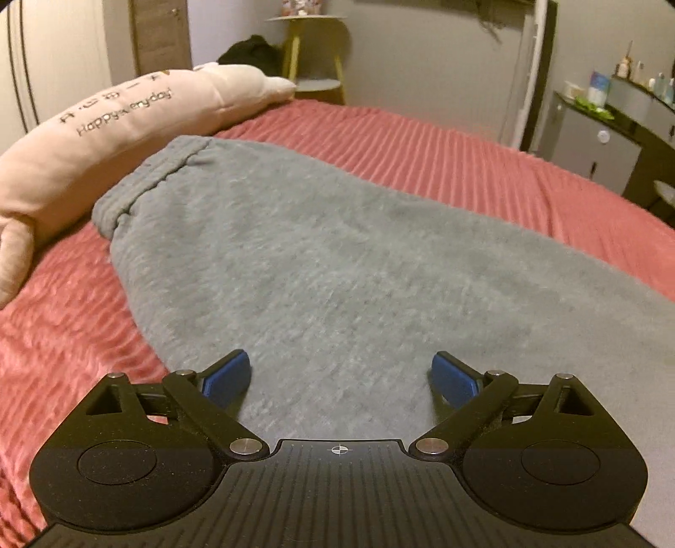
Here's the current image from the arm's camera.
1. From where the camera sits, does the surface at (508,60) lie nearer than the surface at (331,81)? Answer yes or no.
yes
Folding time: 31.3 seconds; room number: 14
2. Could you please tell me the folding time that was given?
31.3 seconds
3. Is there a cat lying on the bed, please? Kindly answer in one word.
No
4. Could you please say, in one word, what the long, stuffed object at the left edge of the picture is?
Pillow
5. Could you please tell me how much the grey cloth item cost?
Sorry, I can't tell.
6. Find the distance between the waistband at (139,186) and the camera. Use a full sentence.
The camera is separated from the waistband at (139,186) by 21.3 centimetres.
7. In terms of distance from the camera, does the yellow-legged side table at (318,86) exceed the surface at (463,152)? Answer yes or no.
yes
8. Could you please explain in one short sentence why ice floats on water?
Ice floats because it is less dense than liquid water.
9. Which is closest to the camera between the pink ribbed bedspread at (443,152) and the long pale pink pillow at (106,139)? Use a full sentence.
Between the pink ribbed bedspread at (443,152) and the long pale pink pillow at (106,139), the lens is nearest to the long pale pink pillow.
